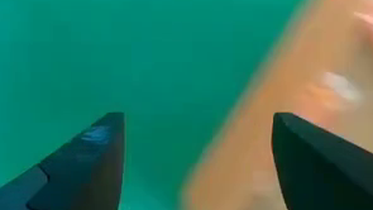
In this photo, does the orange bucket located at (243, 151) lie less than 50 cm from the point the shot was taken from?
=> yes
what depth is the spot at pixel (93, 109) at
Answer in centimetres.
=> approx. 18.8 cm
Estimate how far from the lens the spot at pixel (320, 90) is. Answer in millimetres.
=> approx. 211 mm
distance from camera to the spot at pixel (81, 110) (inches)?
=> approx. 7.3 in
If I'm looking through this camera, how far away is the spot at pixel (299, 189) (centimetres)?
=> approx. 9.5 cm
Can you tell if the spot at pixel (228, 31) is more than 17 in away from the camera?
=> no
